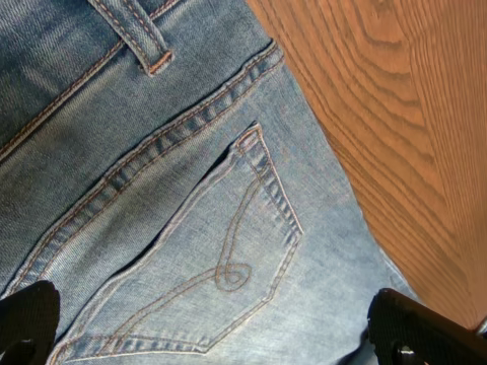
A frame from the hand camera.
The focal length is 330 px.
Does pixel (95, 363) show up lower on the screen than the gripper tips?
Yes
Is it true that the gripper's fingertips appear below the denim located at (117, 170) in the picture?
Yes
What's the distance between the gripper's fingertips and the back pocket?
About 11.9 centimetres
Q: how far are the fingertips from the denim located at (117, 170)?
About 8.4 centimetres
